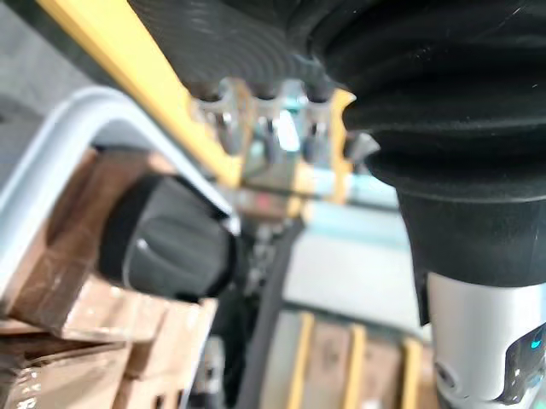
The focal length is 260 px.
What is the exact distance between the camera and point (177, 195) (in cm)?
28.4

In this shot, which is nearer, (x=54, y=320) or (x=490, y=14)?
(x=490, y=14)

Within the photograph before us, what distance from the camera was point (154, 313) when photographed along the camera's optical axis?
32.7cm

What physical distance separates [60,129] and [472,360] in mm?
298

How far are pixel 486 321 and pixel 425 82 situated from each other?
0.215 ft

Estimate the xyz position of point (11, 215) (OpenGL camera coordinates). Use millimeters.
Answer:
(-201, -2, -190)

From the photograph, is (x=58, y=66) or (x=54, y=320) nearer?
(x=54, y=320)

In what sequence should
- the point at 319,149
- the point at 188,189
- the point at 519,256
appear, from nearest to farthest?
the point at 519,256, the point at 319,149, the point at 188,189

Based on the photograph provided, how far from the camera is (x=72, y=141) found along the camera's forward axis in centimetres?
21.7

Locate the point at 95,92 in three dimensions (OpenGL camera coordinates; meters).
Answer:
(-0.169, 0.109, -0.234)

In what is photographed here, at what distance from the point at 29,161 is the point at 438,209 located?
0.28 m

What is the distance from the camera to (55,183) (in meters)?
0.21

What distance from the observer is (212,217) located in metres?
0.38

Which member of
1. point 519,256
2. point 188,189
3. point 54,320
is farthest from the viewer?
point 188,189

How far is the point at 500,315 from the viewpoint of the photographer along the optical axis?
0.07 meters

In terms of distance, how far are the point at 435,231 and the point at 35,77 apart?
0.78 metres

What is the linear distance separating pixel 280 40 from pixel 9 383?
0.972ft

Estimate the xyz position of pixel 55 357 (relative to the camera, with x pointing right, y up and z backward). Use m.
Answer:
(-0.199, -0.128, -0.225)

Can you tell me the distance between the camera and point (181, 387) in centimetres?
42.0

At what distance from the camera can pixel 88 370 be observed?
0.840ft

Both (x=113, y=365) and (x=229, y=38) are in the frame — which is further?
(x=113, y=365)

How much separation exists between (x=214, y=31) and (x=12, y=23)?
0.71m

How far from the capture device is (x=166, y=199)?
0.878ft
